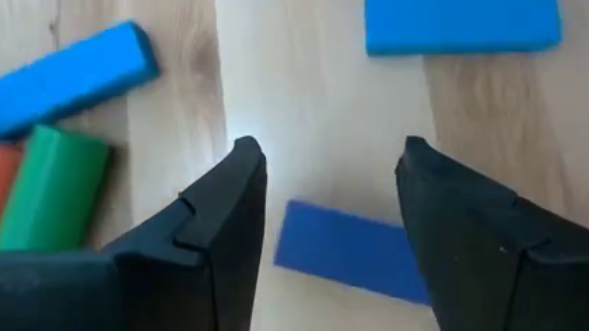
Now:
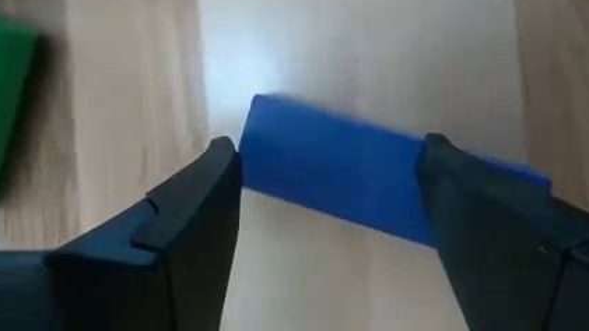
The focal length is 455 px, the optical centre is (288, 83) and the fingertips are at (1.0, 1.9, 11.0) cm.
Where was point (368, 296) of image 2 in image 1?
out of view
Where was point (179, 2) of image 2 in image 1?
[211, 116]
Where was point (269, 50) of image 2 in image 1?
[276, 152]
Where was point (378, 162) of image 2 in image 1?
[361, 237]
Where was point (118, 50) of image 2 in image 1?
[166, 153]
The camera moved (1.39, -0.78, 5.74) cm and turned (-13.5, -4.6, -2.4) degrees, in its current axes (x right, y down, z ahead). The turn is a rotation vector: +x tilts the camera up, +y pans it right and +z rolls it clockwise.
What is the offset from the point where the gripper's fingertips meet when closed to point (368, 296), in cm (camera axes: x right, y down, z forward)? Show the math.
Same point in image 1: out of view, so can't triangulate
Depth ≈ 12.2 cm
Right of the camera = (x - centre x) × depth / focal length = (368 - 288) × 12.2 / 455 = 2.1 cm
Down from the camera = (y - centre y) × depth / focal length = (296 - 83) × 12.2 / 455 = 5.7 cm
Offset = (right, down, depth) - fingertips = (2.1, 5.7, 12.2) - (1.0, 1.9, 11.0) = (1.1, 3.8, 1.2) cm
Between the fingers? no
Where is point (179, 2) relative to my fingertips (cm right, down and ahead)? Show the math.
Same point in image 1: (211, 116)
Lens distortion: small
Without the rotation = (211, 116) rotated by (13.5, 4.6, 2.4) degrees = (249, 6)
Shift in x = 249 - 179 = 70 px
Pixels from centre = 249 - 288 = -39 px
Depth = (focal length × move right - pixels from centre × move ahead) / shift = (455 × 1.39 - (-39) × 5.74) / 70 = (632.45 - (-223.86)) / 70 = 856.31 / 70 = 12.2 cm
Right of the camera = (x - centre x) × depth / focal length = (179 - 288) × 12.2 / 455 = -2.9 cm
Down from the camera = (y - centre y) × depth / focal length = (2 - 83) × 12.2 / 455 = -2.2 cm
Offset = (right, down, depth) - fingertips = (-2.9, -2.2, 12.2) - (1.0, 1.9, 11.0) = (-3.9, -4.1, 1.2) cm
Between the fingers? no
